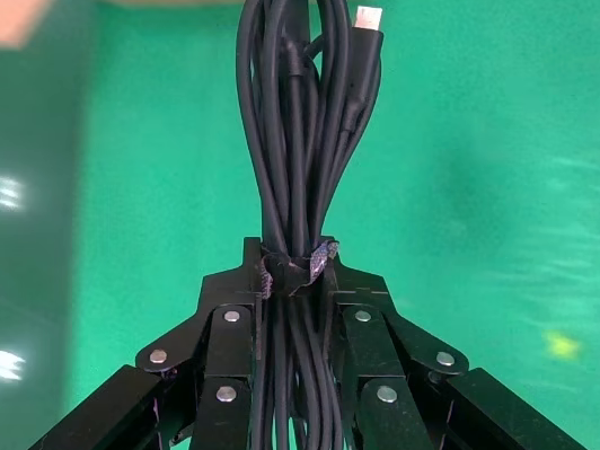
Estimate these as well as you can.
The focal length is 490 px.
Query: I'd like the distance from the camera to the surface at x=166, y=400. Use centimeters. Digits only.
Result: 10.0
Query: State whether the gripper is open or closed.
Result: The gripper is mostly closed, with its jaws on either side of a bundle of cables.
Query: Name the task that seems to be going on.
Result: Picking up or handling a bundled cable.
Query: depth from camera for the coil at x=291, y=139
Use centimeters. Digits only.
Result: 14.1
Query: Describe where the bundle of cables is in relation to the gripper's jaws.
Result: The bundle of black cables is between the gripper's two jaws.
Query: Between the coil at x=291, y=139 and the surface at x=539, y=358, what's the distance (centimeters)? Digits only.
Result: 20.4
